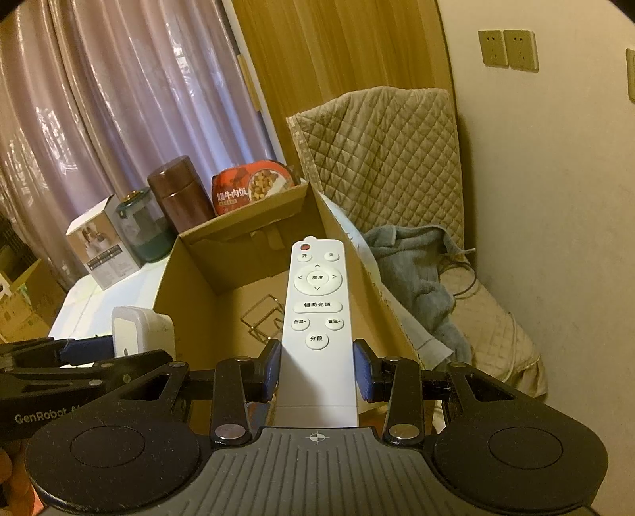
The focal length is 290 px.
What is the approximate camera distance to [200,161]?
4.565 ft

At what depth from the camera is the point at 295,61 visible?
55.4cm

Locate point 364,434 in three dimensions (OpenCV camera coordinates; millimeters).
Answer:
(11, 35, 58)

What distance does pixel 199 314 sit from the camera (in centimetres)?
39.4

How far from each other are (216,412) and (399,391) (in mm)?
48

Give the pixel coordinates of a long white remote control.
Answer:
[318, 318]

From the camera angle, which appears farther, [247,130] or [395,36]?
[247,130]

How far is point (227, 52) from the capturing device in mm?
1087

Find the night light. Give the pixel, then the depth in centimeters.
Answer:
(139, 330), 16.4 centimeters

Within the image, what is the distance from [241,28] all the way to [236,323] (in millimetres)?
625

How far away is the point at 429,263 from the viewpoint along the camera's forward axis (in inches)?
31.10

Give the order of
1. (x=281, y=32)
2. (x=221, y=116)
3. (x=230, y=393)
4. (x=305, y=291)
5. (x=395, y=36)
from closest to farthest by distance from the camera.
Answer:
1. (x=230, y=393)
2. (x=305, y=291)
3. (x=281, y=32)
4. (x=395, y=36)
5. (x=221, y=116)

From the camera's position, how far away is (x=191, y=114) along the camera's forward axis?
1.22 m

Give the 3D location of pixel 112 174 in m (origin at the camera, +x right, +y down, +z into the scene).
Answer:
(-1.056, -0.527, 1.228)

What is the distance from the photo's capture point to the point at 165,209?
60.8cm

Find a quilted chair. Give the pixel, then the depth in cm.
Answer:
[381, 159], 67.3 cm

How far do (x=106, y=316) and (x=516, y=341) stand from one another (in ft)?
3.19

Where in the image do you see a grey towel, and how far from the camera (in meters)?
[421, 270], 0.773 meters

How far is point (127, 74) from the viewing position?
39.87 inches

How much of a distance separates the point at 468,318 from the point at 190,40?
1.62 meters
